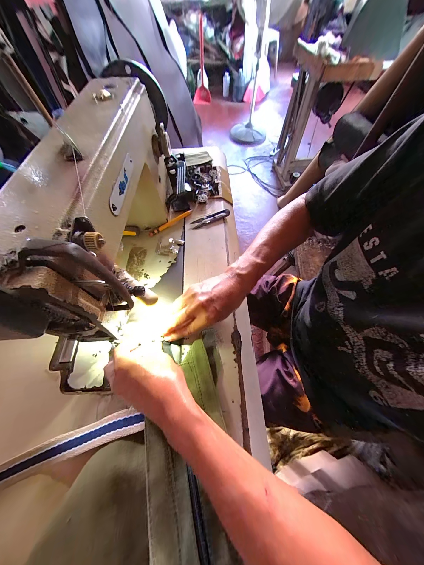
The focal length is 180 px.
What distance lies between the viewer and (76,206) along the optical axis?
0.513 ft

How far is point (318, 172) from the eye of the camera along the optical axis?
1.248 m

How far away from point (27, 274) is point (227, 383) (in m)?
0.267

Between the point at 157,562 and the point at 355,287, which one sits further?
the point at 355,287

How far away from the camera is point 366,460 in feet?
2.218

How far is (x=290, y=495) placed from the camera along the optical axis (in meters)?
0.174

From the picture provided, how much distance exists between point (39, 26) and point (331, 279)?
1.061 metres

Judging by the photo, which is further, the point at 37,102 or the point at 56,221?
the point at 37,102

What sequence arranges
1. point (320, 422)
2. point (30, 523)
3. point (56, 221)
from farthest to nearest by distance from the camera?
point (320, 422)
point (30, 523)
point (56, 221)

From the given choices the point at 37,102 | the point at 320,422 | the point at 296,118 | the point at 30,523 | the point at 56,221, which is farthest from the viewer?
the point at 296,118

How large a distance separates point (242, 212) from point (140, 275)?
1458 mm

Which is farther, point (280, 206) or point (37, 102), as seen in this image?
point (280, 206)

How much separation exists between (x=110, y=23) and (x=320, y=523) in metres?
1.423

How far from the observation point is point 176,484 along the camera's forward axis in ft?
0.606

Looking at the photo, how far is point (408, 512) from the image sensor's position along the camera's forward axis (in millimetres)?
470

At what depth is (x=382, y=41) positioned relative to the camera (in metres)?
1.017

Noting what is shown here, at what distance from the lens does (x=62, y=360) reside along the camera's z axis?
0.295 meters

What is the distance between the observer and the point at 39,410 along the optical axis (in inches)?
10.38

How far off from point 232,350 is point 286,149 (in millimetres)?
1964

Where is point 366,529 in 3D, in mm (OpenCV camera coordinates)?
(389, 625, 456)

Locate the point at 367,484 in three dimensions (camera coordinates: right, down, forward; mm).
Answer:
(452, 587, 524)

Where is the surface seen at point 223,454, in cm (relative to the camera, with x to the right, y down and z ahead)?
(1.0, 16.1, 16.9)
